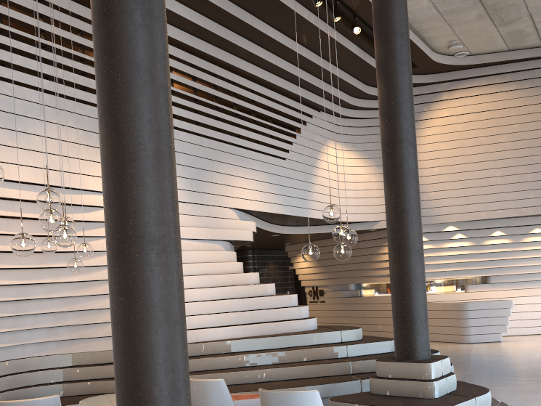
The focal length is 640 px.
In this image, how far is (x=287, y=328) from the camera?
8.89 meters

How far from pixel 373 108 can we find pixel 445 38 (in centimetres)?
239

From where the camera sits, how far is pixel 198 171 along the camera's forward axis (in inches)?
383

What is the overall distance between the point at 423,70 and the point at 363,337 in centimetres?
714

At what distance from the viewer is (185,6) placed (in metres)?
9.31

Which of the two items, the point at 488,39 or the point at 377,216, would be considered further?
the point at 377,216

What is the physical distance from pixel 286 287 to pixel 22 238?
1558 centimetres

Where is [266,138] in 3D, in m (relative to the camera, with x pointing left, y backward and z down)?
(0.07, -11.79, -1.15)

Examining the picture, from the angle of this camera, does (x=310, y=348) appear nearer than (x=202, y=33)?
Yes

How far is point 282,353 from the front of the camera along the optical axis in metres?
8.25

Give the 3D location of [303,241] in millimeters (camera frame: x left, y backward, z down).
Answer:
(-906, -17914, 1080)

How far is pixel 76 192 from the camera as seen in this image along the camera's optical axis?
7510 millimetres

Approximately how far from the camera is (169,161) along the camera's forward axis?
3.18 metres

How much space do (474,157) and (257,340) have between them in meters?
8.19

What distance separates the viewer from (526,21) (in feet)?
41.5

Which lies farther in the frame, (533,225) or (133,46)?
(533,225)

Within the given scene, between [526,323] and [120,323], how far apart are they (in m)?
14.1

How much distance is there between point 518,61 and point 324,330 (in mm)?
8481

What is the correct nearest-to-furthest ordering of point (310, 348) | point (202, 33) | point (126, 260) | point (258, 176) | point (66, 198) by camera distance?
point (126, 260)
point (66, 198)
point (310, 348)
point (202, 33)
point (258, 176)

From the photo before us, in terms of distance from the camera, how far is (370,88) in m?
14.5

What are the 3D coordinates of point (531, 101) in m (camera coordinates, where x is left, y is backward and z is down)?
(-5.52, -14.31, -2.11)

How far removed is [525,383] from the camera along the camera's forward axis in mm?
8908

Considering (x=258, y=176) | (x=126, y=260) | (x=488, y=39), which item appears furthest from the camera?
(x=488, y=39)
